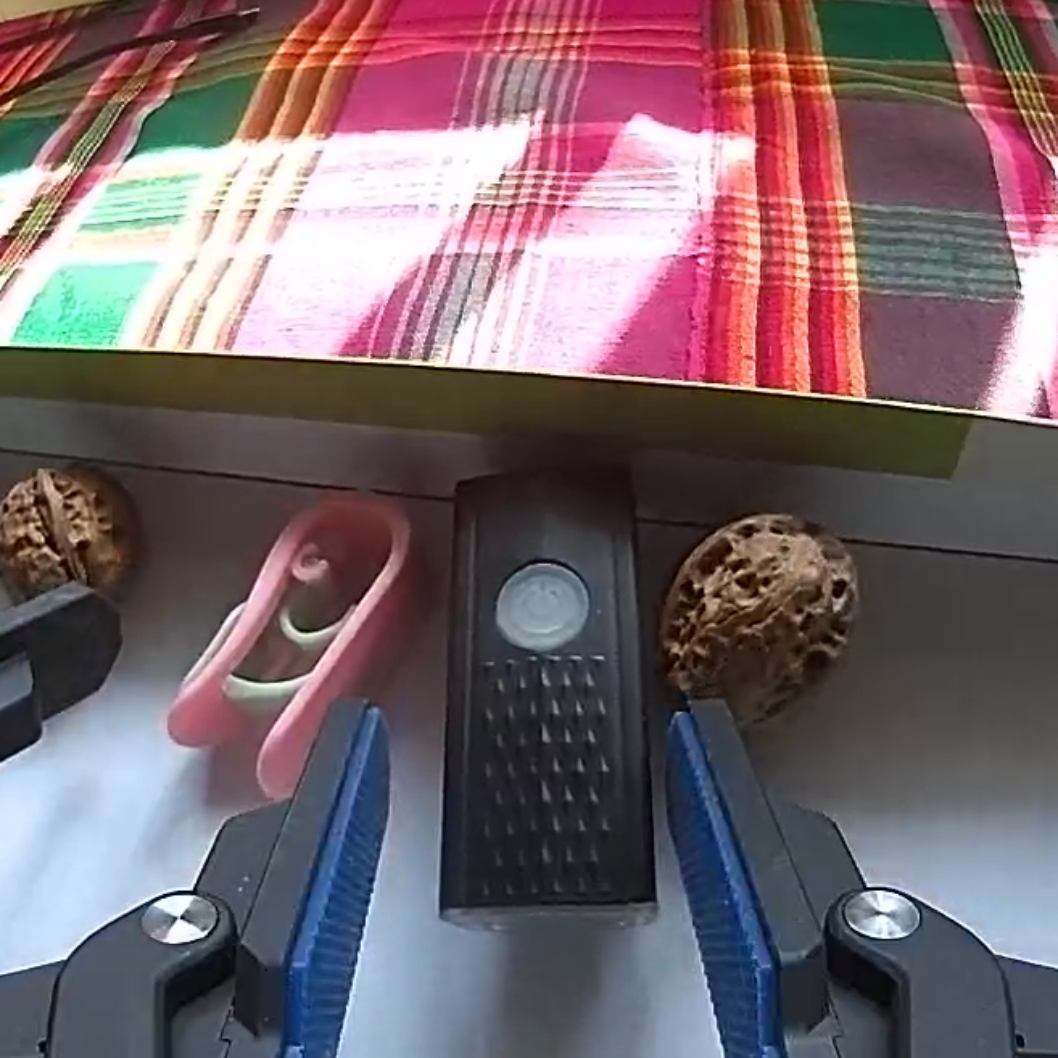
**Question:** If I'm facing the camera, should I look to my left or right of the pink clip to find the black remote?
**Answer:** left

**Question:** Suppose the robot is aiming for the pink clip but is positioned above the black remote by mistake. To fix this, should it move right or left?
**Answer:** left

